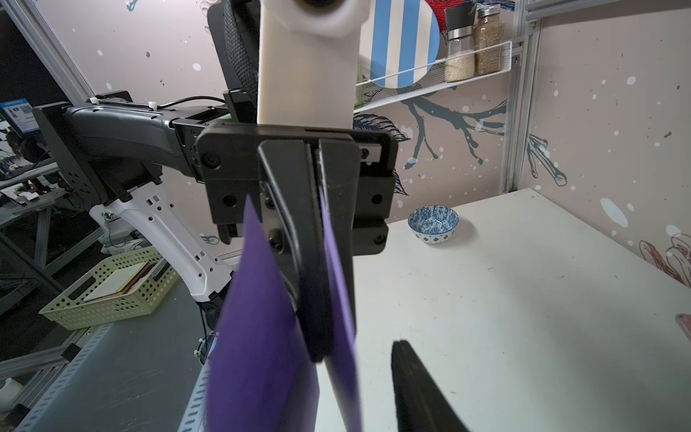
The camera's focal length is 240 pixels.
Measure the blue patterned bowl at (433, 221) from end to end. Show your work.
Real size ≈ 11.6 cm
Opposite edges: (409, 224), (457, 224)
Apparent size = 457 − 409 = 48 px
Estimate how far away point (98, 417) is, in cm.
44.9
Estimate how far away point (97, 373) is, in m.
0.530
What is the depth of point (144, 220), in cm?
35.5
